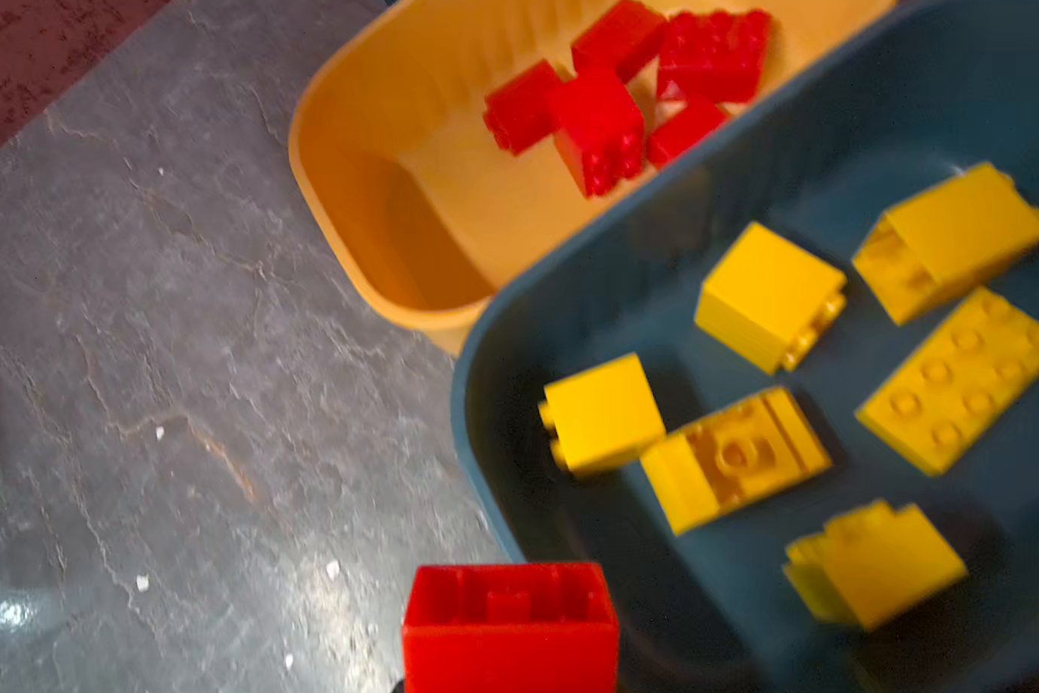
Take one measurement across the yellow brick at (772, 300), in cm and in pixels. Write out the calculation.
Physical size ≈ 4.5 cm
Edges: (718, 264), (820, 333)
Apparent size = √((820 - 718)² + (333 - 264)²) = 123 px
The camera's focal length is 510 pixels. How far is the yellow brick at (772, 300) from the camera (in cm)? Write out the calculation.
Depth = focal length × physical size / apparent size = 510 × 4.5 / 123 = 18.7 cm
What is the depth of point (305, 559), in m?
0.255
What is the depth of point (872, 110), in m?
0.199
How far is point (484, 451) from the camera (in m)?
0.182
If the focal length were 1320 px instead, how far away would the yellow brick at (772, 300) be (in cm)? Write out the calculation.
Depth = focal length × physical size / apparent size = 1320 × 4.5 / 123 = 48.3 cm
